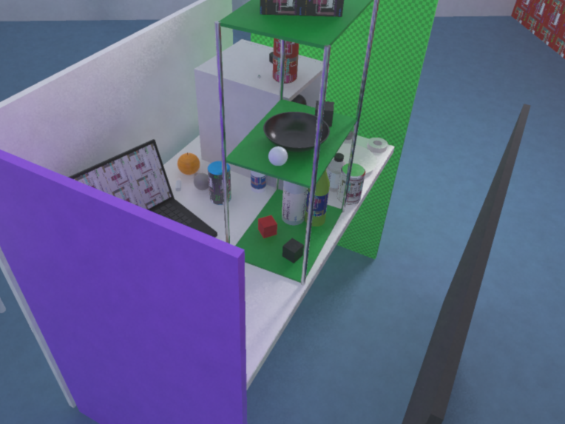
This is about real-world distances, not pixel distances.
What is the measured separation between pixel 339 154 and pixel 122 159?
0.632m

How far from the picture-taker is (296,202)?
138.4cm

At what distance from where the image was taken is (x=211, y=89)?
1.472m

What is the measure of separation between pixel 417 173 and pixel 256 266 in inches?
68.09

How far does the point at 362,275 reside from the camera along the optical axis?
221.8 cm

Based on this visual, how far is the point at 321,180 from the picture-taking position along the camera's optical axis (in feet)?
4.396

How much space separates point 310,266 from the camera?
132.5 cm

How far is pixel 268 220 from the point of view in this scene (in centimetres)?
139.4

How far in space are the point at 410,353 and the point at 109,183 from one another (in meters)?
1.288

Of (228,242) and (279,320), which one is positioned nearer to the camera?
(279,320)

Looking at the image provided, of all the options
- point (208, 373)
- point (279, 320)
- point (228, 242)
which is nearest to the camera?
point (208, 373)

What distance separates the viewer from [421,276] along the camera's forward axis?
222.9 centimetres

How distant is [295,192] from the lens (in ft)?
4.461

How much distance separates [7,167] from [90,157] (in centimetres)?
45.7

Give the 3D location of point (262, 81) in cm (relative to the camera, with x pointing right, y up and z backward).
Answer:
(-5.8, 37.3, -142.0)

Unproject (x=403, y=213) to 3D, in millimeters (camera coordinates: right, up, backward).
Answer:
(616, -8, -2542)

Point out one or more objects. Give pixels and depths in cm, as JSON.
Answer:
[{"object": "ball", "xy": [201, 181], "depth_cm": 151.6}, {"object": "bottle", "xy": [335, 171], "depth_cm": 152.1}]

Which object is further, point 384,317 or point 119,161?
point 384,317
